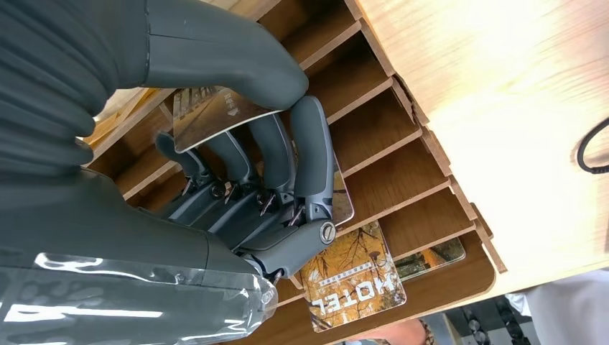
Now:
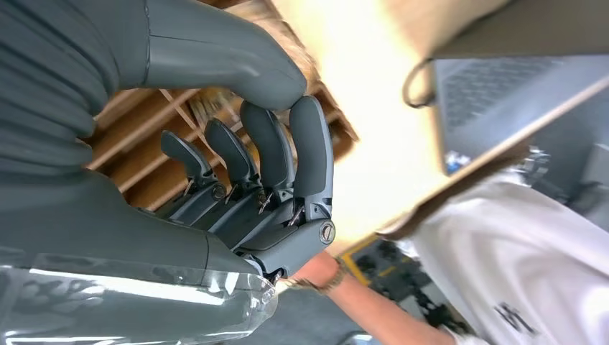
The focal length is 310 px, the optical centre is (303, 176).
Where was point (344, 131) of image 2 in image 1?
[476, 246]
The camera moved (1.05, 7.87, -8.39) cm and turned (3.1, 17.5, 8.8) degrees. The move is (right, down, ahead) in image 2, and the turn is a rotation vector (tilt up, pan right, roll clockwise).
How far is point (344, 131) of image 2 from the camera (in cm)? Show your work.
Match in image 1: (476, 246)
Lens distortion: small
Corrected for the turn = (476, 246) rotated by (-3.1, -17.5, -8.8) degrees = (377, 237)
Shift in y = 237 - 131 = 106 px
Pixels from centre = 237 - 176 = 61 px
Depth = (focal length · move down - pixels from centre · move ahead) / shift = (310 · 7.87 - 61 · (-8.39)) / 106 = (2439.7 - (-511.79)) / 106 = 2951.49 / 106 = 27.8 cm
